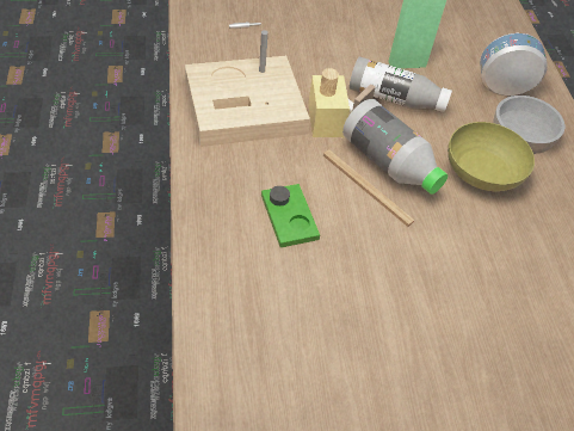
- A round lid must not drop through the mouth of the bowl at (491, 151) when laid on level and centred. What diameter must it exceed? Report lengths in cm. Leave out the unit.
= 10.3
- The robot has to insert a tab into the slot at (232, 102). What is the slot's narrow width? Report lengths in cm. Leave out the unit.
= 1.8
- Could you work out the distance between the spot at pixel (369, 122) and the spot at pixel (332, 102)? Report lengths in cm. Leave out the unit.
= 5.7
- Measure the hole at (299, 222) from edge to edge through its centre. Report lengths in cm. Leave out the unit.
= 2.3
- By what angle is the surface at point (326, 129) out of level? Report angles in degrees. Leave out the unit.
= 90
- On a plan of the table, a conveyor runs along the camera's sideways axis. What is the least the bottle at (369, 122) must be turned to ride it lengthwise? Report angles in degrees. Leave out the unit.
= 50
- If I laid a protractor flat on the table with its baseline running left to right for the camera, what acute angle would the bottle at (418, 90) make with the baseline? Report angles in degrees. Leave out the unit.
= 21
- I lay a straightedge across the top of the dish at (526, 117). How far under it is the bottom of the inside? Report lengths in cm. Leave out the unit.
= 2.1
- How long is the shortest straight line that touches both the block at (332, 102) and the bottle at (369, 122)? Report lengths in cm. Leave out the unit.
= 0.7
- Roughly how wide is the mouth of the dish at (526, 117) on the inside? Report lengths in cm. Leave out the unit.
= 8.2
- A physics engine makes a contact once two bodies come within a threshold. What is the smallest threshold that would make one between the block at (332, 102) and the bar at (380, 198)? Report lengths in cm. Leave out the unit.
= 2.7
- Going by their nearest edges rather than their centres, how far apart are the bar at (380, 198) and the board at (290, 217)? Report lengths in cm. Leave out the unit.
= 6.1
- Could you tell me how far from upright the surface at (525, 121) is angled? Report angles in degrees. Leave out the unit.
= 90
